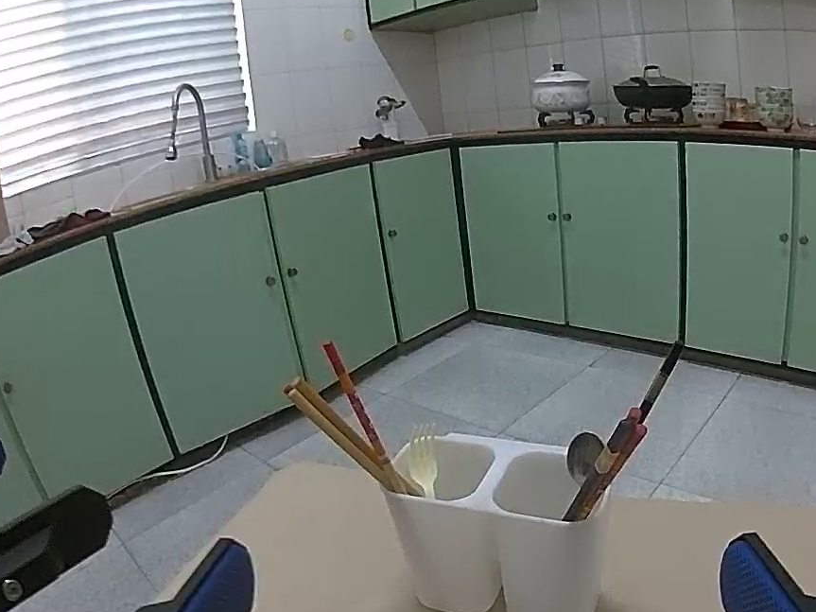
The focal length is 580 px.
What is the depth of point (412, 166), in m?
2.026
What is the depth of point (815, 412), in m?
1.509
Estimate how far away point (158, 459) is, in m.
1.481
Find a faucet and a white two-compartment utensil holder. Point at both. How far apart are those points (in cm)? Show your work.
Faucet: at (210, 166), depth ≈ 178.5 cm
White two-compartment utensil holder: at (488, 533), depth ≈ 36.0 cm
Offset in the image plane ≈ 127.2 cm
Depth offset = 178.5 - 36.0 = 142.5 cm
Total distance = √(offset in the image plane² + depth offset²) = √(127.2² + 142.5²) = 191.0 cm
